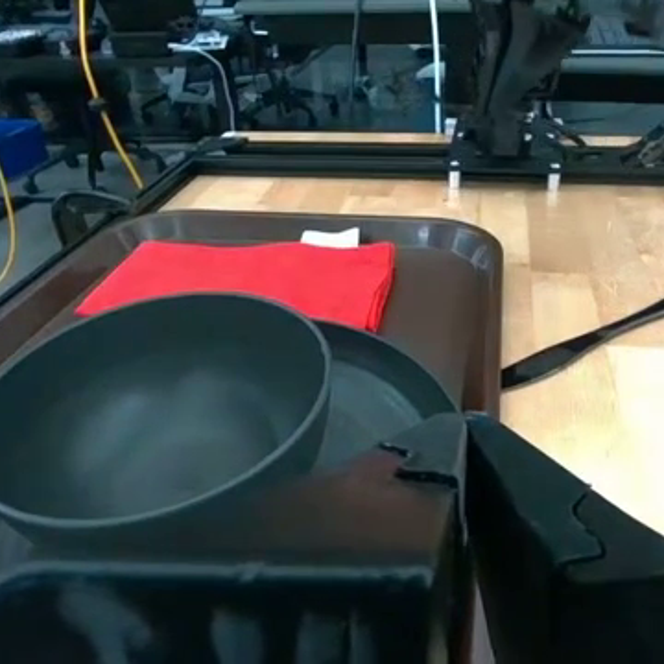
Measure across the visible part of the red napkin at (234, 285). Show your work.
True size ≈ 22.8 cm
Opposite edges: (100, 285), (390, 287)
Size in pixels = √((390 - 100)² + (287 - 285)²) = 290 px
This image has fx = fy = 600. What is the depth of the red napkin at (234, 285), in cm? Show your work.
Distance = focal length × true size / size in pixels = 600 × 22.8 / 290 = 47.2 cm
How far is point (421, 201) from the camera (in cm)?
62.7
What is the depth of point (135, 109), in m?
3.399
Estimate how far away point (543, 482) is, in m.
0.076
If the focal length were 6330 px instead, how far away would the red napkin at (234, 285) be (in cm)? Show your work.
Distance = focal length × true size / size in pixels = 6330 × 22.8 / 290 = 497.7 cm
